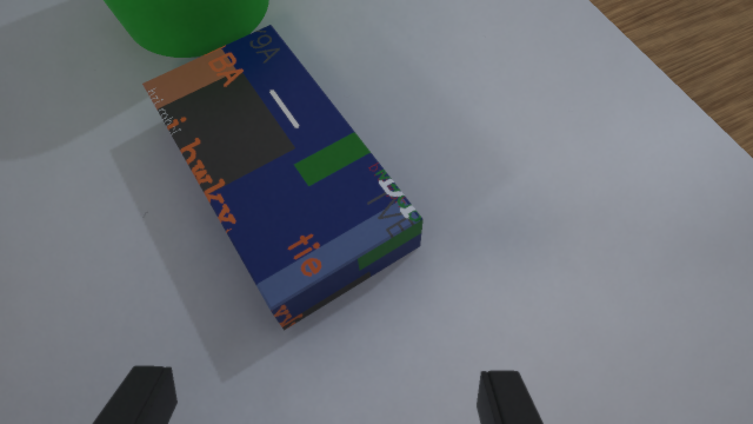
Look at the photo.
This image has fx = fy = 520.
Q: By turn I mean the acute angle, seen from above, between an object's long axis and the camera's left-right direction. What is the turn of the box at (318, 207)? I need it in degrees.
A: 57 degrees
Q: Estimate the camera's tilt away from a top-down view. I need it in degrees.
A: 28 degrees
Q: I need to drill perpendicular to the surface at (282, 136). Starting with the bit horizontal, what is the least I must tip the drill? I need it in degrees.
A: 90 degrees
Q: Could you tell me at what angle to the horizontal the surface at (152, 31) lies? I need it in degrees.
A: 84 degrees
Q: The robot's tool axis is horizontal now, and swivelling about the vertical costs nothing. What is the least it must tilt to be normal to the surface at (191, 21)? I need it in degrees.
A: 6 degrees
